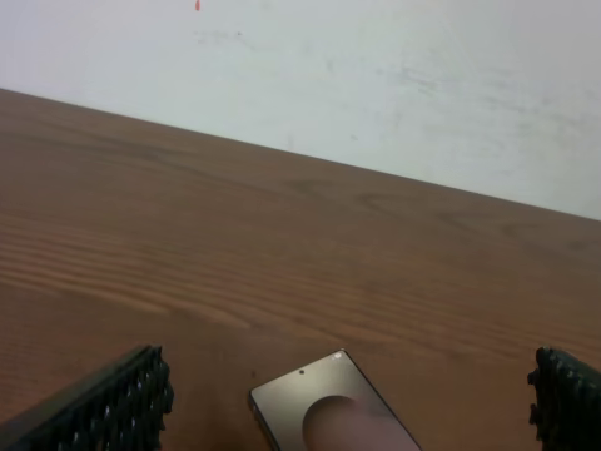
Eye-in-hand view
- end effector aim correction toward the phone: left 26 mm, then down 146 mm
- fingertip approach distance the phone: 110 mm
